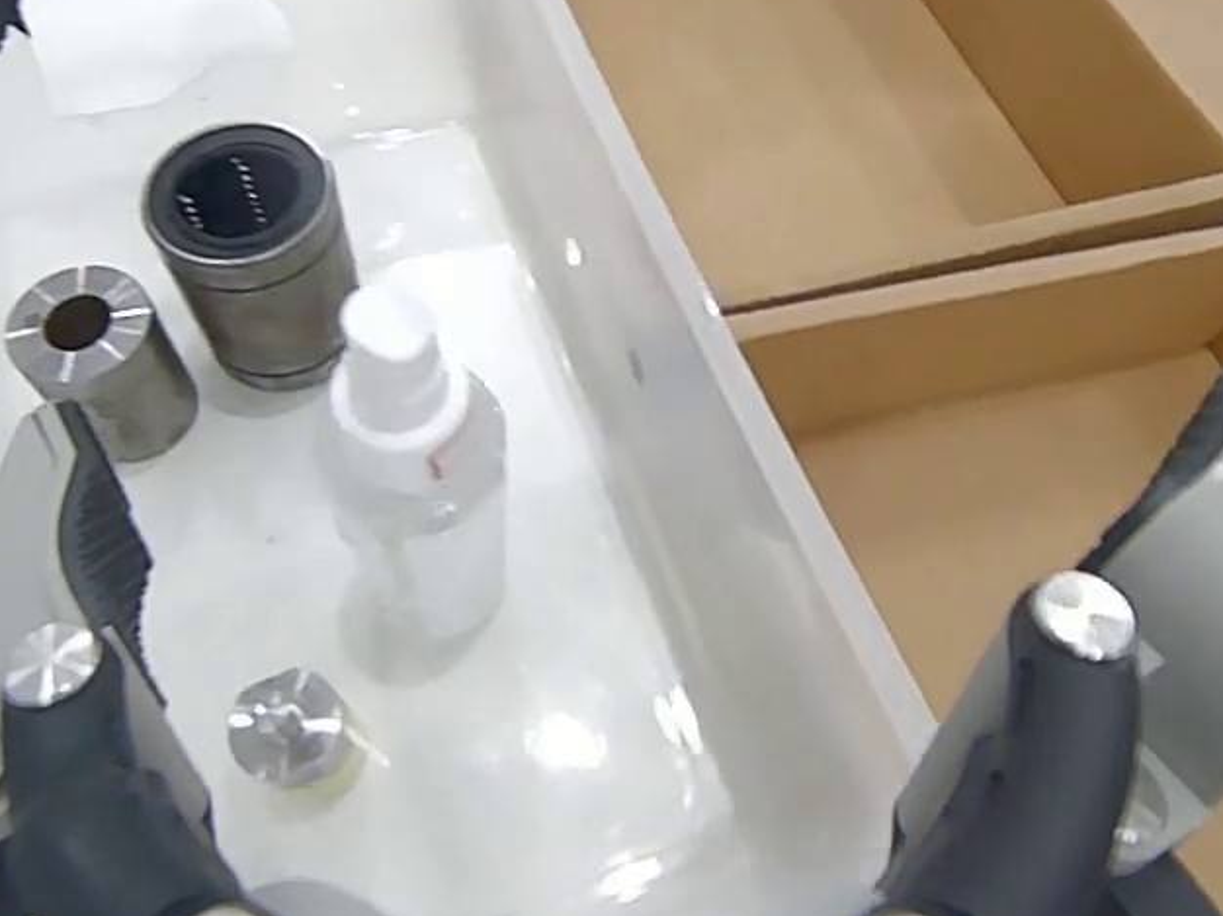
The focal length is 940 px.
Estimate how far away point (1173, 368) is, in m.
0.331
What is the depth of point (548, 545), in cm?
28.2
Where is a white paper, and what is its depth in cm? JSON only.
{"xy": [139, 22], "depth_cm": 28.4}
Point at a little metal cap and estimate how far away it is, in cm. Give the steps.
Pixel: (294, 723)
Edges: (271, 676), (308, 785)
Size in the image = sqrt((308 - 271)^2 + (785 - 676)^2) = 115 px
Actual size: about 2.6 cm
Distance from the camera = focal length * actual size / size in the image = 940 * 2.6 / 115 = 21.3 cm
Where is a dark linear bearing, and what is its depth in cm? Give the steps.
Pixel: (253, 250)
Edges: (183, 296), (342, 212)
Size in the image = sqrt((342 - 183)^2 + (296 - 212)^2) = 180 px
Actual size: about 4.8 cm
Distance from the camera = focal length * actual size / size in the image = 940 * 4.8 / 180 = 25.1 cm
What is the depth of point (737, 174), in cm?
36.1
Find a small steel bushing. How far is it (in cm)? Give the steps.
Pixel: (98, 364)
Edges: (35, 285), (184, 434)
Size in the image = sqrt((184 - 35)^2 + (434 - 285)^2) = 211 px
Actual size: about 5.9 cm
Distance from the camera = focal length * actual size / size in the image = 940 * 5.9 / 211 = 26.3 cm
